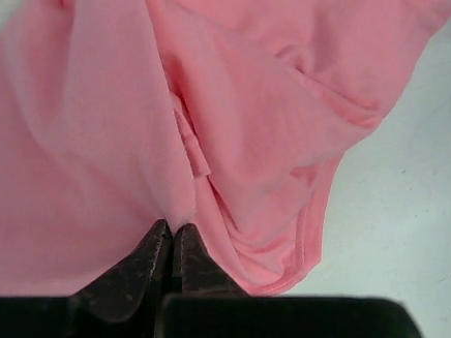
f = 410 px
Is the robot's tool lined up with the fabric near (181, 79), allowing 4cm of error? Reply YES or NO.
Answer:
YES
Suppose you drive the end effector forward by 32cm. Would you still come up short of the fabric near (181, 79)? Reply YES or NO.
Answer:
NO
